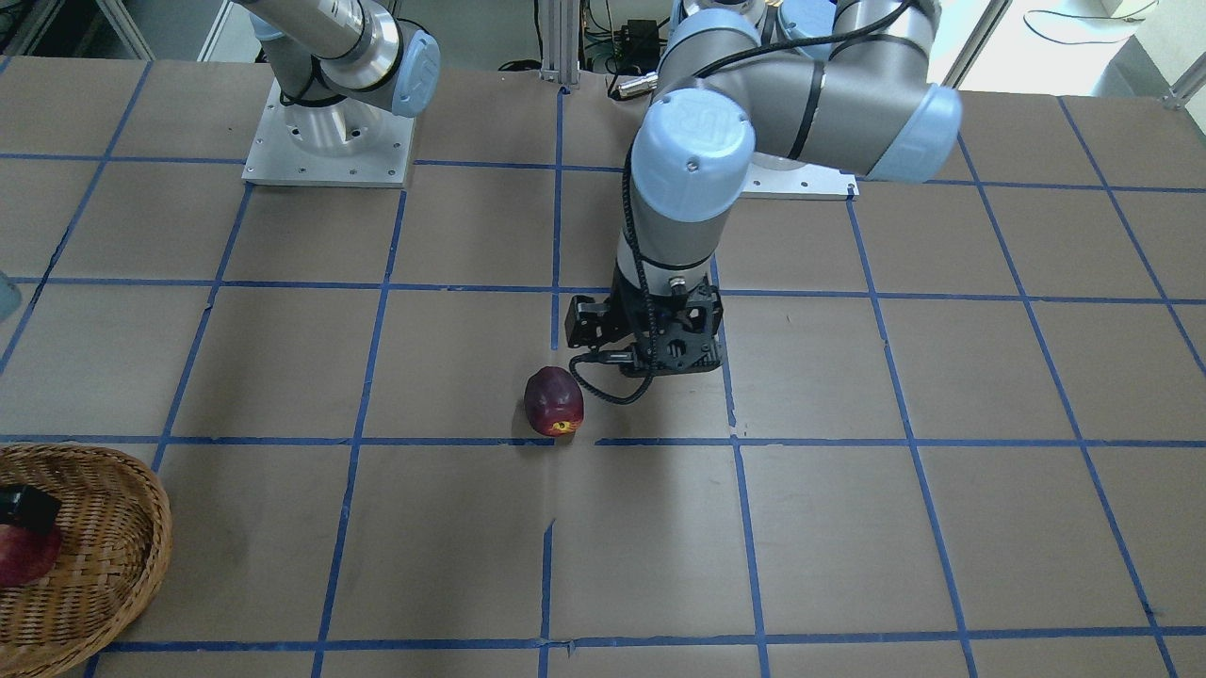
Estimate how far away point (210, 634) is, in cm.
72.0
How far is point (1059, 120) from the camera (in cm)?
120.9
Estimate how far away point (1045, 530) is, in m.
0.83
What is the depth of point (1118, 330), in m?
0.98
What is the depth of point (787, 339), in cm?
94.6
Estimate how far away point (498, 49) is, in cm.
227.2
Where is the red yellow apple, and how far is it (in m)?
(26, 556), 0.689 m
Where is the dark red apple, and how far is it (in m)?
(553, 397), 0.804 m
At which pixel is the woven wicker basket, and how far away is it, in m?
(112, 564), 0.738 m
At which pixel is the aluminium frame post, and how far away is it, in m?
(559, 19), 1.090 m
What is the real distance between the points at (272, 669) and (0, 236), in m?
0.79
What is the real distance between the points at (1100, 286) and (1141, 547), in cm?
41.4
